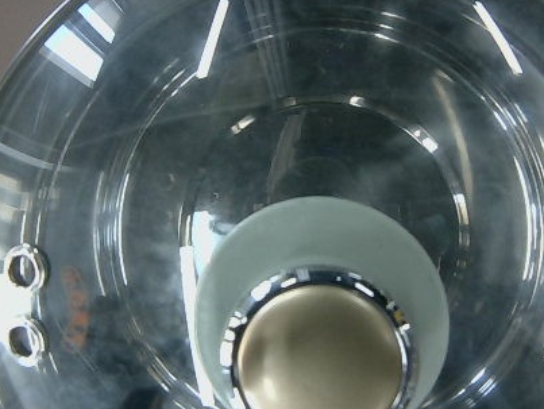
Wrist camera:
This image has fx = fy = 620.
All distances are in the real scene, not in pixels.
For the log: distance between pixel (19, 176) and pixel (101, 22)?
~5.7 cm
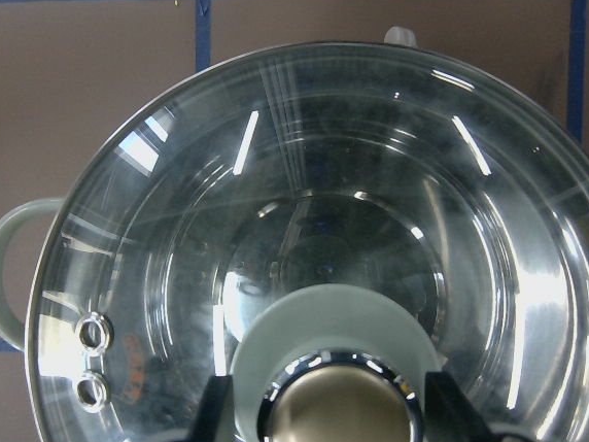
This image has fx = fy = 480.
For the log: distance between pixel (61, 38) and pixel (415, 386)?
~30.8 cm
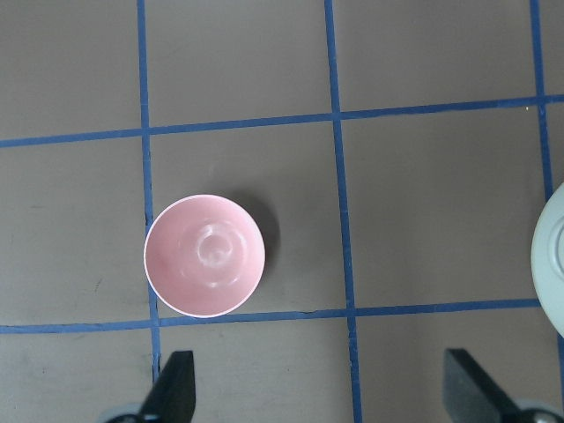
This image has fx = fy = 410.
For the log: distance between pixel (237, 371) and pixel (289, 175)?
~24.6 cm
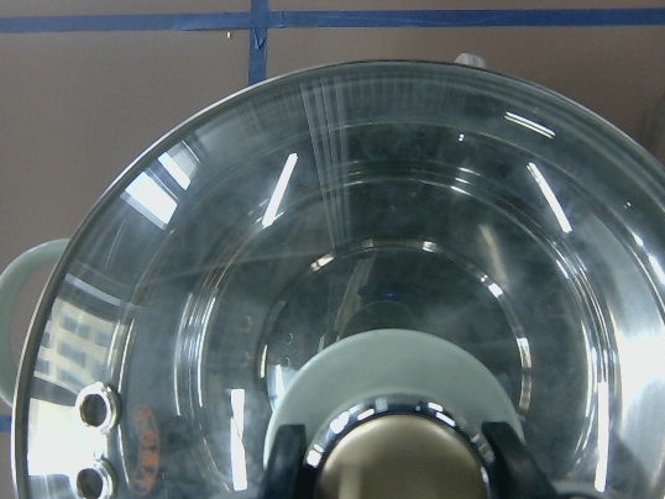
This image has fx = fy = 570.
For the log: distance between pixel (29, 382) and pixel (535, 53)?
~29.3 cm
